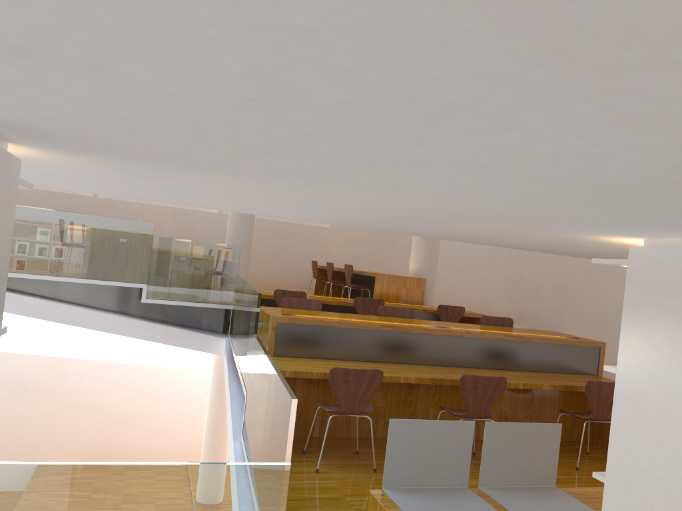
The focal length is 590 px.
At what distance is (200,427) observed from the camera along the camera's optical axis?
11.1 meters

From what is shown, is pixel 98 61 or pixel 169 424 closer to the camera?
pixel 98 61

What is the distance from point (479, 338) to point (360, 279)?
591cm

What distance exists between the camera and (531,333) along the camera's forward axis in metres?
5.67

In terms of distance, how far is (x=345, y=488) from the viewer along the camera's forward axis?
3.64 meters

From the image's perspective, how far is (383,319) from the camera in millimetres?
5307

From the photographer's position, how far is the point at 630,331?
5.69 ft

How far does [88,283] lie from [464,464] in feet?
17.8

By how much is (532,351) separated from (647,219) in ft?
13.8

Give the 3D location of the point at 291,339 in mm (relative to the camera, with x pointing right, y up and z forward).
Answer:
(-388, -654, 4618)

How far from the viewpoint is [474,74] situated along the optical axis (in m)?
0.51

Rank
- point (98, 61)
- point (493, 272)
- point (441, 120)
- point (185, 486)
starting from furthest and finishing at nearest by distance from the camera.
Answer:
1. point (493, 272)
2. point (185, 486)
3. point (441, 120)
4. point (98, 61)

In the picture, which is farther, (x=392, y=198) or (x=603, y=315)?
(x=603, y=315)

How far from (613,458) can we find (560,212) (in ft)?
2.78

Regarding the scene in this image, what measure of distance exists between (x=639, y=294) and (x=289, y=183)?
42.4 inches

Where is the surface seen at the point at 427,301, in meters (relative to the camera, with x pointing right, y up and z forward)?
(1.30, -0.70, 8.91)

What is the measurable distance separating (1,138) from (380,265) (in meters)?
11.1

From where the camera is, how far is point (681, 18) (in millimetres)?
367

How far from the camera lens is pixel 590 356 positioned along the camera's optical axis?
548 cm

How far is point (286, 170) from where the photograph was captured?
1183mm

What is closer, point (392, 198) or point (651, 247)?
point (392, 198)

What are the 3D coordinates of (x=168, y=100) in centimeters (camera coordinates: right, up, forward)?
(-21, 19, 72)

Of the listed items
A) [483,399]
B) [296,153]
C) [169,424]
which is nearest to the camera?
[296,153]
